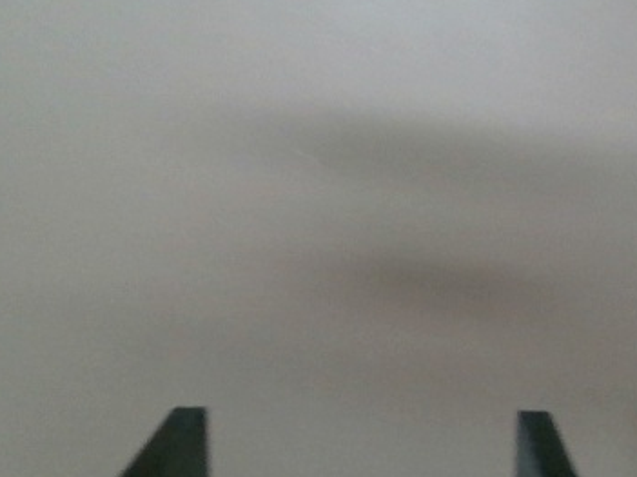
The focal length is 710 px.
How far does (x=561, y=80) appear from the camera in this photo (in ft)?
1.403

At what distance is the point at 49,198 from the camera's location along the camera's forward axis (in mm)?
498

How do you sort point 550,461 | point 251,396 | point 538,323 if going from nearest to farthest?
point 550,461, point 538,323, point 251,396

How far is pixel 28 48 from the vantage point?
1.545 feet

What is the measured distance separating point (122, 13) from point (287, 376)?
267 mm

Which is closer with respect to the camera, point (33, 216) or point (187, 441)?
point (187, 441)

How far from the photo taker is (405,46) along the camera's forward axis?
43.6 cm

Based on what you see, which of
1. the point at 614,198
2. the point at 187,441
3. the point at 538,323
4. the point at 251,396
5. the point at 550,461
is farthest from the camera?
the point at 251,396

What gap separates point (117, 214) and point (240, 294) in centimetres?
9.9

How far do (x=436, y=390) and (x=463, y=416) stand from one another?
27mm

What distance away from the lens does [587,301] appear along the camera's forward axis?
1.528 feet

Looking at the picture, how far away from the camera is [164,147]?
0.477m

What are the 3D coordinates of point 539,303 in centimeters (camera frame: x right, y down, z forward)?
(15.1, 4.5, 47.1)

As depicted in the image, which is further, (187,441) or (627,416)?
(627,416)

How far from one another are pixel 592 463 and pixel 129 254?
357 mm

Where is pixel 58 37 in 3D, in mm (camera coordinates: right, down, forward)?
(-166, -131, 466)

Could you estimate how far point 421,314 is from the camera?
1.590 ft

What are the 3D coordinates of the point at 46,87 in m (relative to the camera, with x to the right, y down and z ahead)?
(-0.177, -0.099, 0.477)

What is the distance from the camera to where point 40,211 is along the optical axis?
50.1 centimetres

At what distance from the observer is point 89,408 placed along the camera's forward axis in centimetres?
53.8

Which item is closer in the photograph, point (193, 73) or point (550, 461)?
point (550, 461)

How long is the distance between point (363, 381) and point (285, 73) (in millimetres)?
219

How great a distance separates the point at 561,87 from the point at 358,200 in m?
0.151
